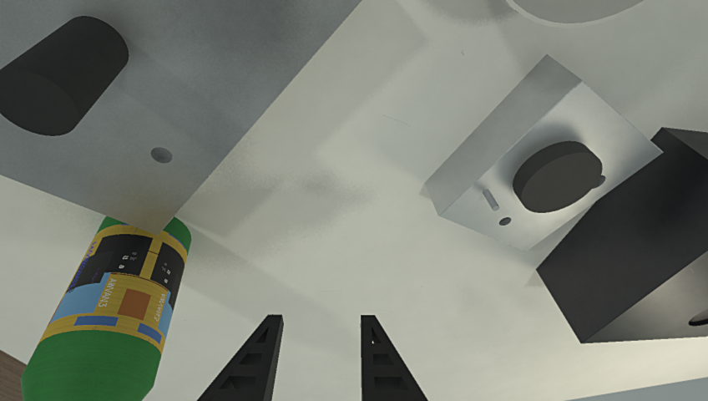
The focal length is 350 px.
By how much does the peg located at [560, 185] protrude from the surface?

0.4 inches

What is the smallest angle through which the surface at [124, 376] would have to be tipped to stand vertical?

28°

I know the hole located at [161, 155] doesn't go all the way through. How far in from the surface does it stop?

0.2 inches

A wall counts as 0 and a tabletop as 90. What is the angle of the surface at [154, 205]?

90°

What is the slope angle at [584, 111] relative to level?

0°

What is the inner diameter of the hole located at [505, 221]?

0.3 inches

